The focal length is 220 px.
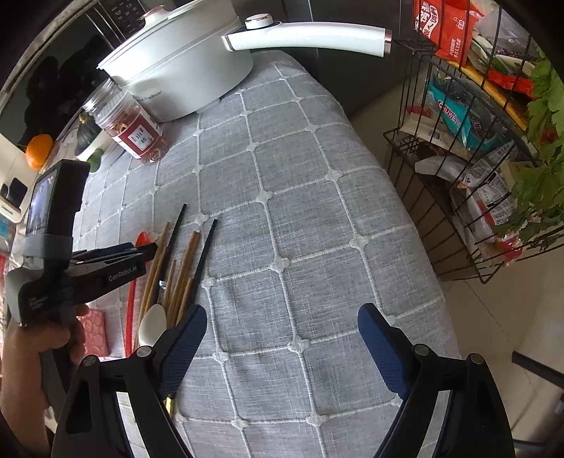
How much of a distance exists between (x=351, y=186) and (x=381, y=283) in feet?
0.303

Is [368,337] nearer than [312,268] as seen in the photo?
Yes

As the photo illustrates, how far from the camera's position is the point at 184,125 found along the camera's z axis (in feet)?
0.896

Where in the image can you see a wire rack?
(458,159)

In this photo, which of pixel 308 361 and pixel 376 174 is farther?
pixel 376 174

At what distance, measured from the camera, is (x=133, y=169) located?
0.276 m

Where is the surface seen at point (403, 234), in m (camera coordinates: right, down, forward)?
(0.105, -0.012, 0.170)

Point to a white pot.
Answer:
(183, 70)

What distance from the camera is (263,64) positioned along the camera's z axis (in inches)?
11.14

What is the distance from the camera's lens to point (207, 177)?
0.763 ft

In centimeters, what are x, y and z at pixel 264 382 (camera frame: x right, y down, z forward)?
(-1.6, 11.4, 15.9)

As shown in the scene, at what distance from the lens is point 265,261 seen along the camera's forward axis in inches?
7.51

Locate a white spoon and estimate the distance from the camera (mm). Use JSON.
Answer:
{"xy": [152, 324], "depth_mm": 177}

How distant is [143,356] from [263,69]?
40.7 centimetres

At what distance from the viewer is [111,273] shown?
12.1cm

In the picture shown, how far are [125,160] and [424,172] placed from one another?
503 mm

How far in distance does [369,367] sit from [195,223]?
0.216 metres

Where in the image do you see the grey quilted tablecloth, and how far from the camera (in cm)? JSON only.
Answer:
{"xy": [300, 176], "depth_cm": 20.7}

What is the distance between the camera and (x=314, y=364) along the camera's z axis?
0.156 m

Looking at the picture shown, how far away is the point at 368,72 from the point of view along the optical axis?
444mm

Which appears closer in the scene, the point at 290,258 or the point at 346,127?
the point at 290,258
